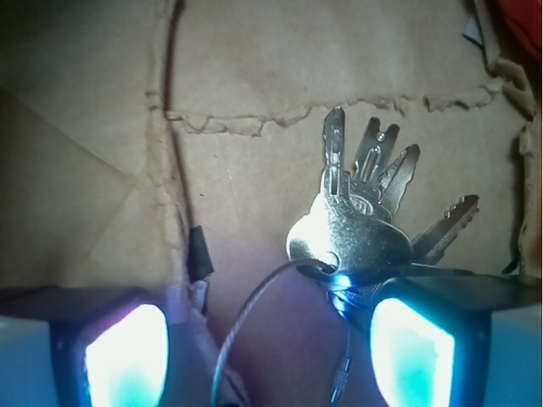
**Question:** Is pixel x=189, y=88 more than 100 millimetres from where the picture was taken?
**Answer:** nope

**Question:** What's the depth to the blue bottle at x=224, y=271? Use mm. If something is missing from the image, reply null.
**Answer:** null

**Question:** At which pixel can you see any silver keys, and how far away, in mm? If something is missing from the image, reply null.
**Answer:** x=366, y=223, 78 millimetres

